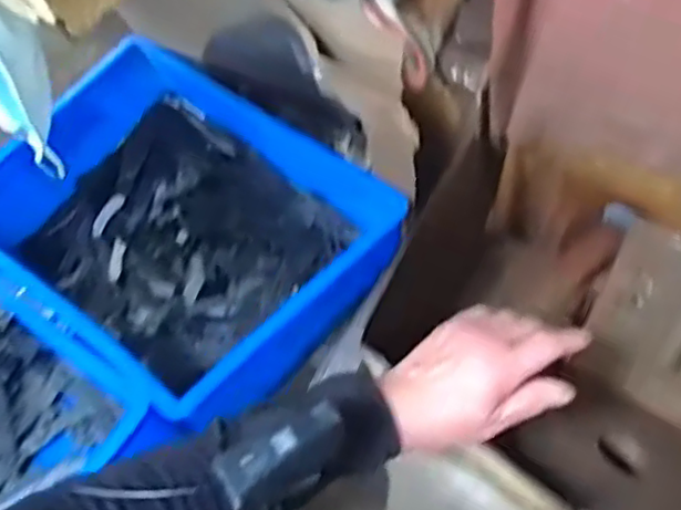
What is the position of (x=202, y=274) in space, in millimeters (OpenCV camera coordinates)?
(-153, 21, 841)

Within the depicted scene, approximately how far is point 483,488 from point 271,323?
9.41 inches

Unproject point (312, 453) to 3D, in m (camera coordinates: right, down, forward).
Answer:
(-0.014, 0.112, 0.420)

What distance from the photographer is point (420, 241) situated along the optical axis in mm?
697

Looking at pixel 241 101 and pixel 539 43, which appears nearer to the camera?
pixel 539 43

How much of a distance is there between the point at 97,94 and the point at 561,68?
574 mm

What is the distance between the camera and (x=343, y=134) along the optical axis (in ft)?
2.79

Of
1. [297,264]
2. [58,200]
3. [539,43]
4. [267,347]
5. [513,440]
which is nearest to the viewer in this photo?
[539,43]

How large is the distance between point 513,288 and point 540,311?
0.132ft

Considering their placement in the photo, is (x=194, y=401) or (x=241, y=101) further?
(x=241, y=101)

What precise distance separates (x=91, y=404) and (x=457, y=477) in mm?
415

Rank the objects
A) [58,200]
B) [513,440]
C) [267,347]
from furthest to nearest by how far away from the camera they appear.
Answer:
[58,200], [267,347], [513,440]

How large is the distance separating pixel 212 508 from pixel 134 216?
20.40 inches

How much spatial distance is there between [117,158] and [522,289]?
0.53 meters

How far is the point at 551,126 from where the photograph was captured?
21.74 inches

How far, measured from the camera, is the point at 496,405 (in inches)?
18.46

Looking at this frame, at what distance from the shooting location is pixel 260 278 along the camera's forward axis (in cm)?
82.3

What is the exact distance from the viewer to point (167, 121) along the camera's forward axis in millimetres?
901

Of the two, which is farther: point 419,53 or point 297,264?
point 297,264

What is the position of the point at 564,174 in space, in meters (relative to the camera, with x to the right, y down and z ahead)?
(0.194, -0.070, 0.596)

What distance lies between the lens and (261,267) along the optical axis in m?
0.83

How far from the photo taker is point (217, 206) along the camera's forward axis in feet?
2.82

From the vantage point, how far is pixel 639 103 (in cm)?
48.6
